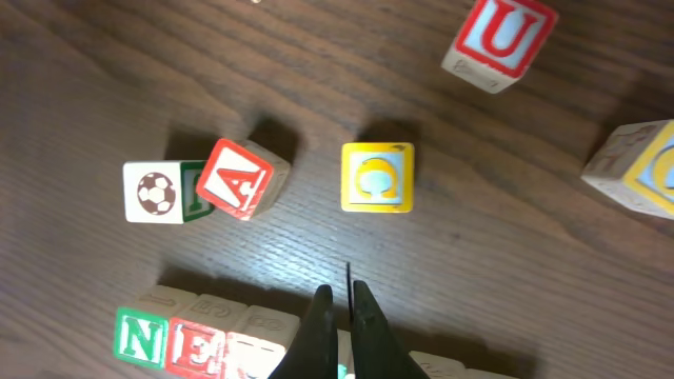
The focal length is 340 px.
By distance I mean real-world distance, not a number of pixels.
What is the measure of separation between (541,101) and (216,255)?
187mm

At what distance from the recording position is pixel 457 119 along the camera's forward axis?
0.168 m

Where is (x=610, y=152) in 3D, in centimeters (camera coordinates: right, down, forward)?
(12.3, -1.6, 15.0)

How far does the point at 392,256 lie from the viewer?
179mm

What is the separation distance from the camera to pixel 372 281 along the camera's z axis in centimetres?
18.2

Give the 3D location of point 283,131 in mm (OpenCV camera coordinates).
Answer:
(-26, -30, 182)

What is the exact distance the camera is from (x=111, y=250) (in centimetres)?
20.5

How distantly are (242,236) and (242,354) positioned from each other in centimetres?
6.0

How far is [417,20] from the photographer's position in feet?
0.546

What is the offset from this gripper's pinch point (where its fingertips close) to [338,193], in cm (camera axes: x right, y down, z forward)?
(0.3, -3.2, 8.5)

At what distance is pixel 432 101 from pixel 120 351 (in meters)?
0.204

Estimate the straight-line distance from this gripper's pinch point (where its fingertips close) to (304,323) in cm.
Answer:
2.4

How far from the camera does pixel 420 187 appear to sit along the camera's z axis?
6.84 inches

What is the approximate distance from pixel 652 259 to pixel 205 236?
22.6 cm

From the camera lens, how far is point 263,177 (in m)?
0.154

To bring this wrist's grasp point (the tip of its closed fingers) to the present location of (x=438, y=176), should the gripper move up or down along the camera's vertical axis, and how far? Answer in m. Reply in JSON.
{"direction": "up", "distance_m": 0.041}

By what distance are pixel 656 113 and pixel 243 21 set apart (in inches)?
8.02

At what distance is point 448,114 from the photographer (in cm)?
16.8

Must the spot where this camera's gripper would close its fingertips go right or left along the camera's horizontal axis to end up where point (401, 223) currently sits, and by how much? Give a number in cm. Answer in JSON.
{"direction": "right", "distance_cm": 3.5}

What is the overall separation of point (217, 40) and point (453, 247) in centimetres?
16.5

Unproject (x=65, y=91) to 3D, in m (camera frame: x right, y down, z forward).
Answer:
(-0.158, -0.057, 0.200)

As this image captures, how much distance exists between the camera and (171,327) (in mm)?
169
